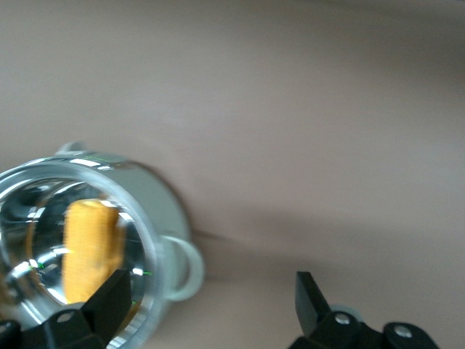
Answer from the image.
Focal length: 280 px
- the corn at (94, 240) lateral side: Left.
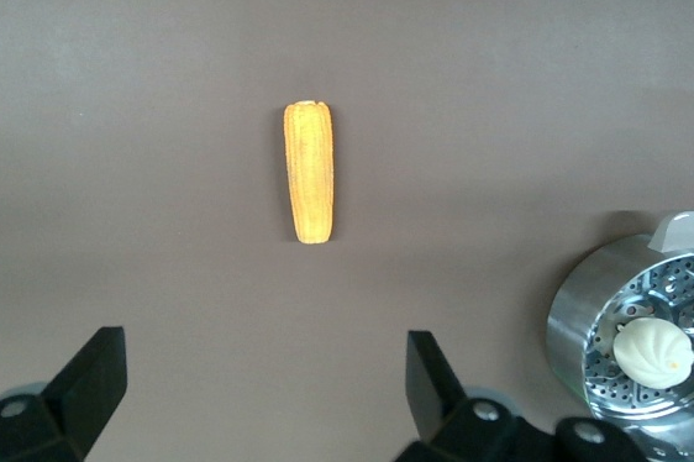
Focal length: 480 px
- the corn at (308, 119) lateral side: Right.
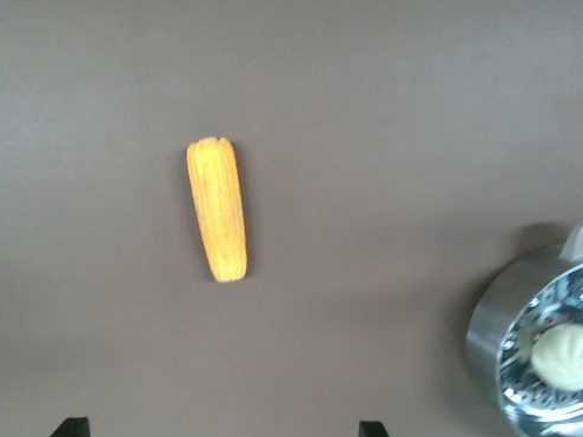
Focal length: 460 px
- the corn at (212, 166) lateral side: Left.
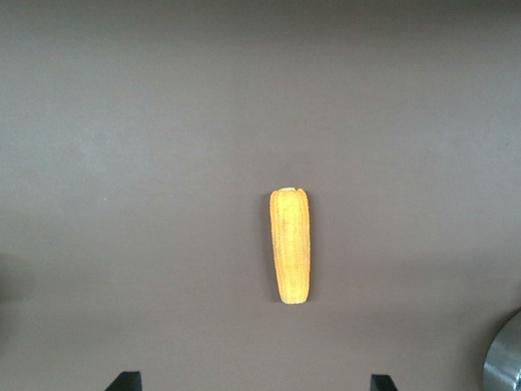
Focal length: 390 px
- the corn at (288, 203) lateral side: Right.
